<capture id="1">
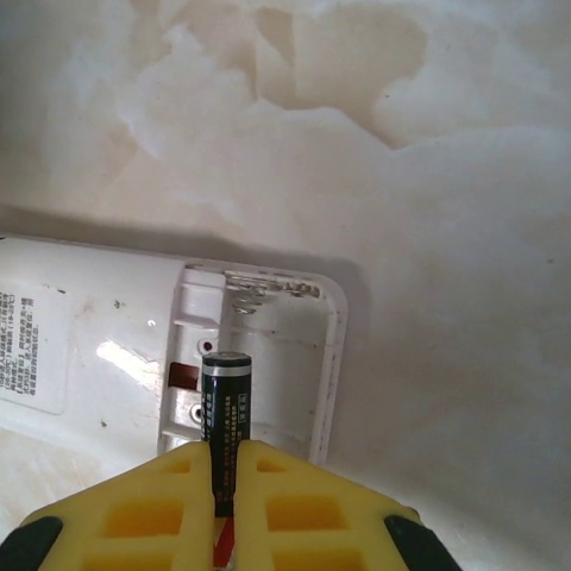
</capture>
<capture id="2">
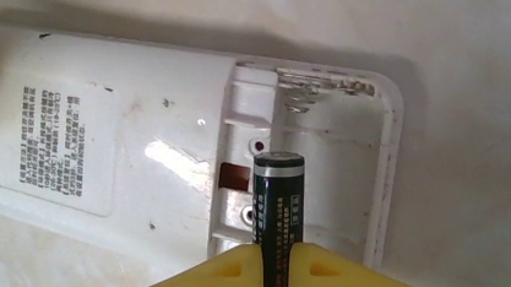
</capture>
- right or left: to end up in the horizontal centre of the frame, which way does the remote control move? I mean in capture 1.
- right
